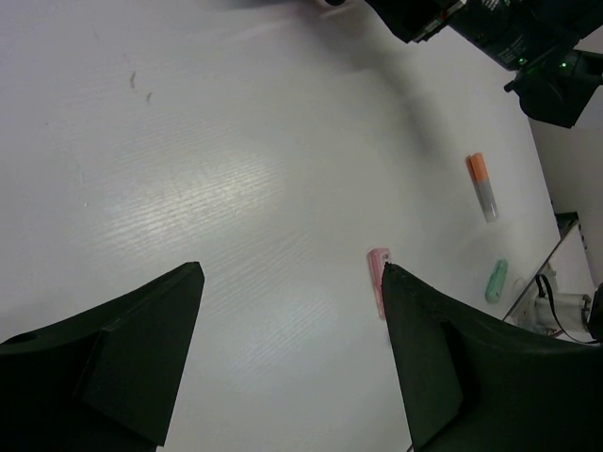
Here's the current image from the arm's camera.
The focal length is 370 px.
camera depth of the spot at pixel [267, 359] (inches) = 13.4
3D dist the spot at pixel [267, 359] to the spot at pixel [180, 397] (inches) = 3.2
closer: the spot at pixel [356, 289] or the spot at pixel [88, 262] = spot at pixel [88, 262]
